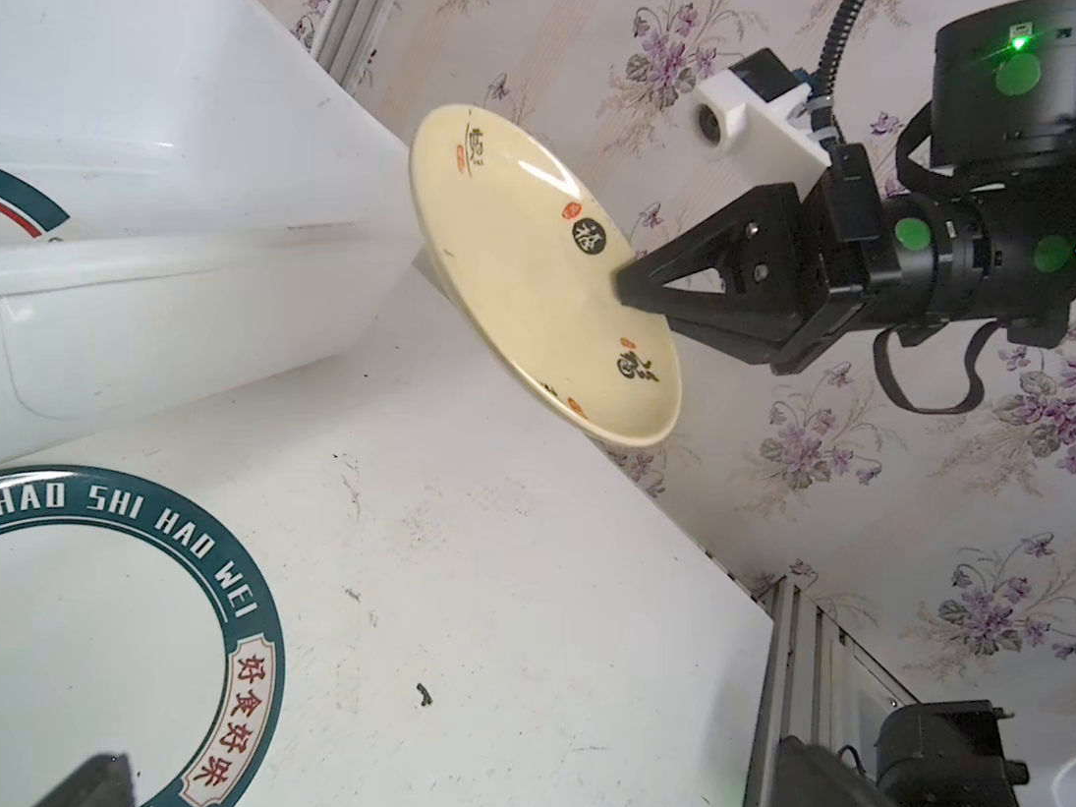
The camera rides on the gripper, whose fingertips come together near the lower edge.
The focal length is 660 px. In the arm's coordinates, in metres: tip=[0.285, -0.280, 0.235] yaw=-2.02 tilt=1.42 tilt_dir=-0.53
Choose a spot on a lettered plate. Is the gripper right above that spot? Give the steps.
Lettered plate: pixel (43, 622)
Going straight down, the gripper lands: below the image
Offset right in the image: about -0.084 m
Offset up in the image: about 0.136 m
Image right, in the arm's axes = (cos(yaw), sin(yaw)) = (cos(-2.02), sin(-2.02)) = (-0.434, -0.901)
Image up, in the arm's axes = (-sin(yaw), cos(yaw)) = (0.901, -0.434)
Move = offset right * image right + offset up * image up = -0.084 * (-0.434, -0.901) + 0.136 * (0.901, -0.434) = (0.159, 0.017) m
Goal = tip + move = (0.285, -0.280) + (0.159, 0.017) = (0.444, -0.263) m
Length of the move = sqrt(0.159^2 + 0.017^2) = 0.160 m
Lined up (within 0.02 m)? 0.160 >= 0.02, so no
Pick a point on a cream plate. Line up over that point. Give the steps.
Cream plate: pixel (528, 246)
Going straight down, the gripper lands: below the image
Offset right in the image: about 0.042 m
Offset up in the image: about 0.231 m
Image right, in the arm's axes = (cos(yaw), sin(yaw)) = (cos(-2.02), sin(-2.02)) = (-0.434, -0.901)
Image up, in the arm's axes = (-sin(yaw), cos(yaw)) = (0.901, -0.434)
Move = offset right * image right + offset up * image up = 0.042 * (-0.434, -0.901) + 0.231 * (0.901, -0.434) = (0.190, -0.138) m
Goal = tip + move = (0.285, -0.280) + (0.190, -0.138) = (0.475, -0.418) m
Length of the move = sqrt(0.190^2 + (-0.138)^2) = 0.235 m
Lined up before moving (within 0.02 m)? 0.235 >= 0.02, so no
